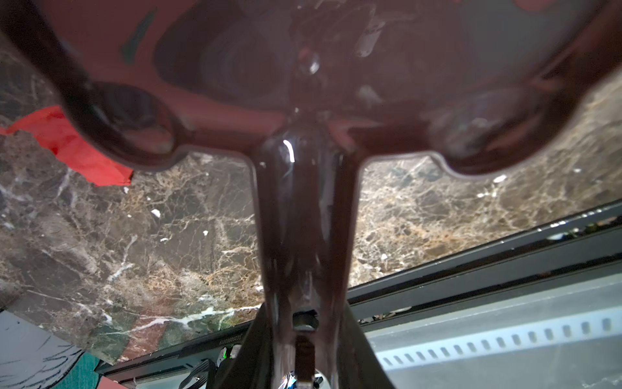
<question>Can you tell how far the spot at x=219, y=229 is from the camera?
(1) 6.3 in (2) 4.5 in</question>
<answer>1</answer>
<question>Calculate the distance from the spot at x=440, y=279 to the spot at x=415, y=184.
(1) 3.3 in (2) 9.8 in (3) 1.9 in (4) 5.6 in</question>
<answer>1</answer>
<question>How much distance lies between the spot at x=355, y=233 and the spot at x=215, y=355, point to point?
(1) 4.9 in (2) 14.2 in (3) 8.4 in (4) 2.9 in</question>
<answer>3</answer>
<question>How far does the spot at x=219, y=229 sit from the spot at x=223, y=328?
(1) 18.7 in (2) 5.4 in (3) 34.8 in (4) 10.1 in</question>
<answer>2</answer>
